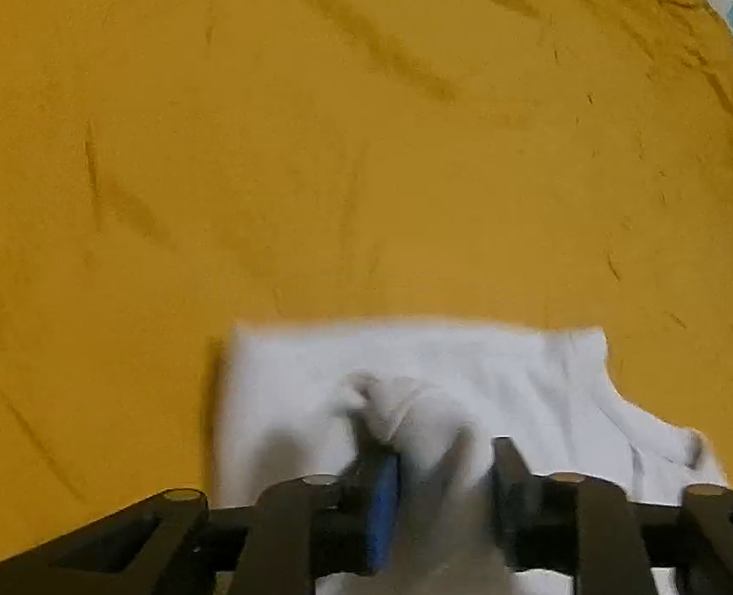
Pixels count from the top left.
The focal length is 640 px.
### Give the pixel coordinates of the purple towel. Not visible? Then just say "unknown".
unknown

